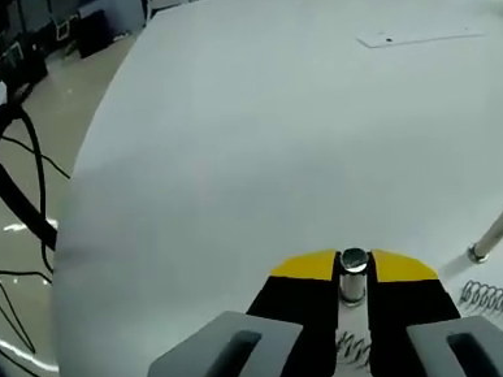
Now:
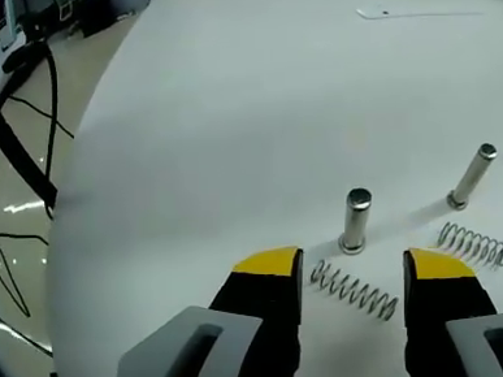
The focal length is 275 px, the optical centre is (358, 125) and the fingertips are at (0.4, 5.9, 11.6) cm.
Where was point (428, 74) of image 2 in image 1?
[438, 110]
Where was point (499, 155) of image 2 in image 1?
out of view
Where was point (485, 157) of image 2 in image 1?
out of view
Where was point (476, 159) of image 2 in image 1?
[501, 219]
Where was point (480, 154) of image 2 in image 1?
out of view
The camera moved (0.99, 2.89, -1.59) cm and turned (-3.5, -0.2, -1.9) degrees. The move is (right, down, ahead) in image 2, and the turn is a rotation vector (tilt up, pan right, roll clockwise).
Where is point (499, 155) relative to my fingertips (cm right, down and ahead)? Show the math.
Match in image 1: out of view, so can't triangulate
Depth by eye ≈ 22.9 cm
Right of the camera ≈ 13.1 cm
Down from the camera ≈ 2.7 cm
From the fingertips = (right, down, depth) - fingertips = (13.1, 2.7, 22.9) - (0.4, 5.9, 11.6) = (12.7, -3.2, 11.3) cm
Would the fingertips close on that exact spot? no
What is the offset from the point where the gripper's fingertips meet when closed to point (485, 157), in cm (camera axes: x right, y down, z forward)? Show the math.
Match in image 1: out of view, so can't triangulate
Depth by eye ≈ 15.1 cm
Right of the camera ≈ 7.6 cm
Down from the camera ≈ 1.9 cm
From the fingertips = (right, down, depth) - fingertips = (7.6, 1.9, 15.1) - (0.4, 5.9, 11.6) = (7.2, -4.0, 3.5) cm
Would the fingertips close on that exact spot? no
